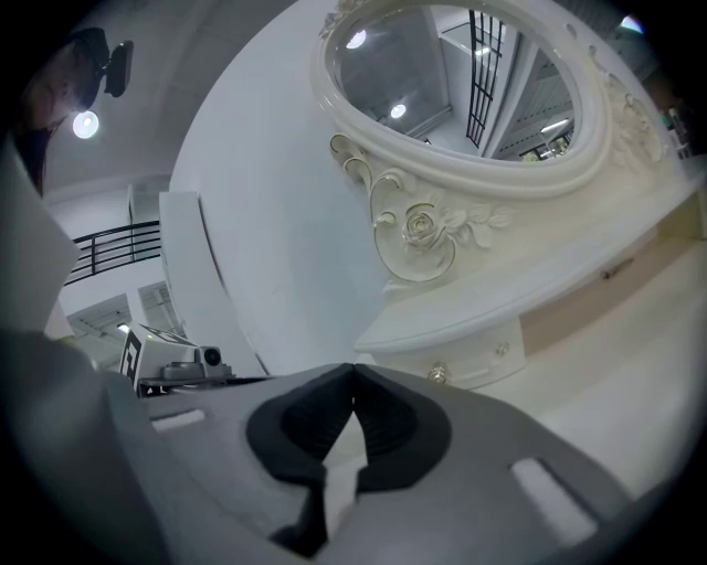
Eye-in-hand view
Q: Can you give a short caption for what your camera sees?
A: Gripper facing an ornate white vanity
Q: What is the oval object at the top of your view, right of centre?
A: A white-framed mirror
Q: Is point (222, 245) in front of point (335, 190), as seen from the camera? Reply YES or NO.
A: NO
Q: the drawer at (470, 361) further than 2 in from cam
Reply YES or NO.
A: YES
Q: How far away does point (498, 196) sit from the point where this was shot, in inches?
A: 6.6 in
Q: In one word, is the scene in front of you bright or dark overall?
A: Bright
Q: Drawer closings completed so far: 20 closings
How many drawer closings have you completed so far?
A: I have completed 20 closings so far.
